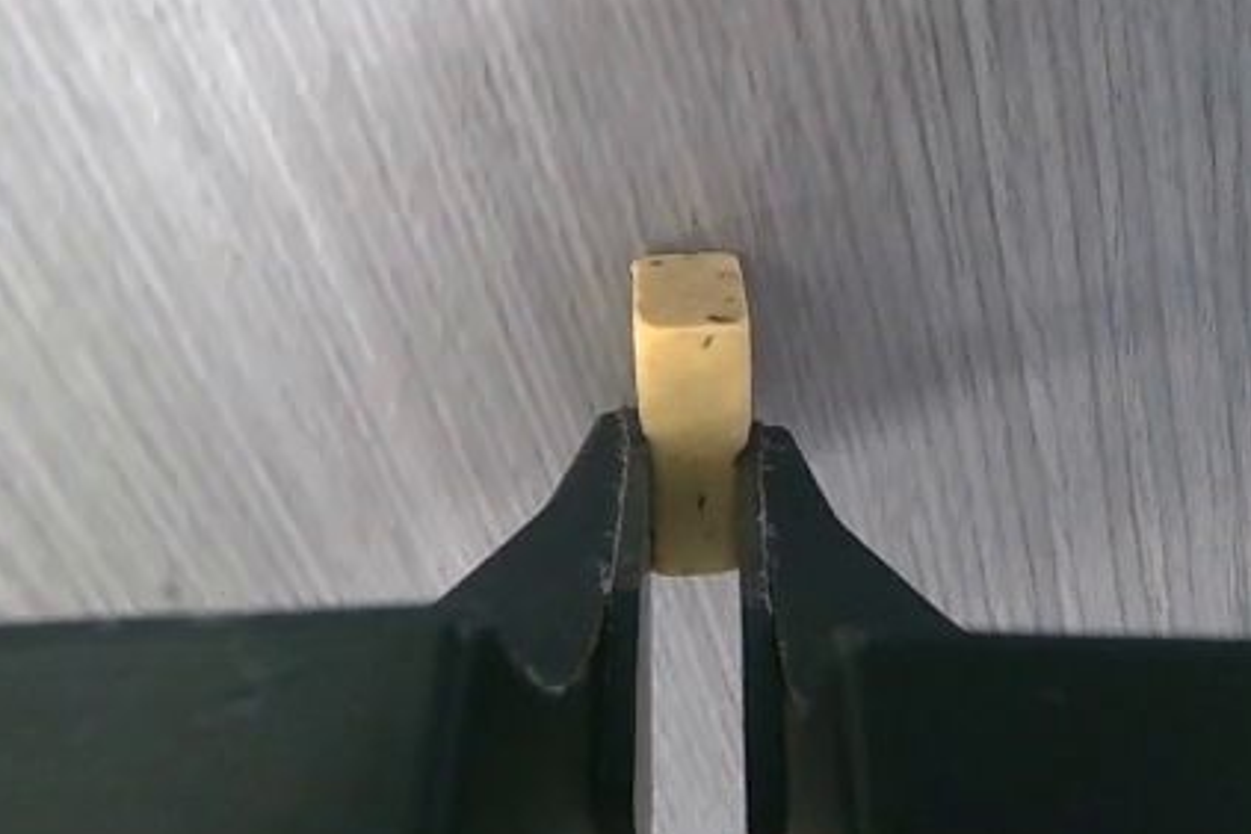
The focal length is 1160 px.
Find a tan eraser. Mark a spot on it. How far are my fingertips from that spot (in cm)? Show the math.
Where the fingertips would meet: at (704, 446), depth ≈ 14.9 cm
Tan eraser: at (684, 294), depth ≈ 13.6 cm
Forward = object depth - fingertip depth = 13.6 - 14.9 = -1.3 cm
Right of the fingertips ≈ -0.2 cm
Down from the fingertips ≈ -1.9 cm
Distance = √(forward² + right² + down²) = √((-1.3)² + (-0.2)² + (-1.9)²) = 2.3 cm
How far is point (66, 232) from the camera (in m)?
0.14
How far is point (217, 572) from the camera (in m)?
0.16
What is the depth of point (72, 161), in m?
0.13
